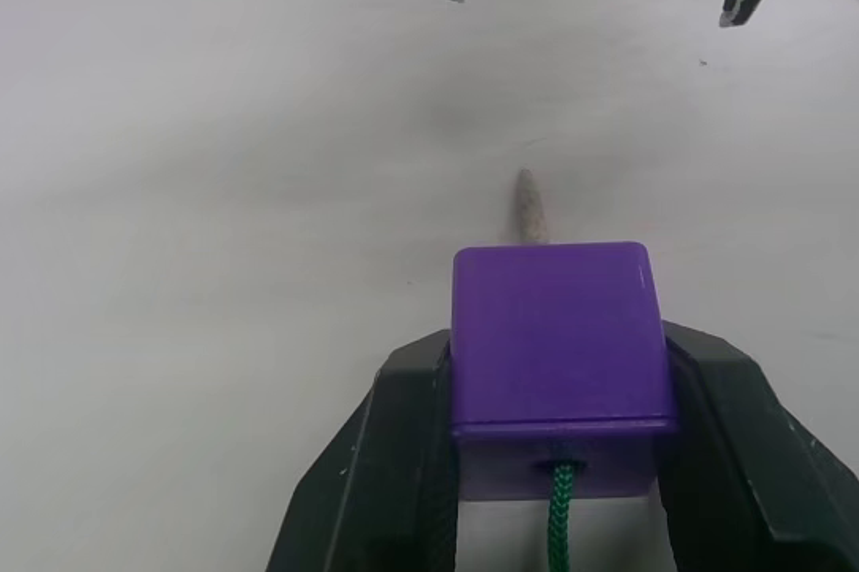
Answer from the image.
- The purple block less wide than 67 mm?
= yes
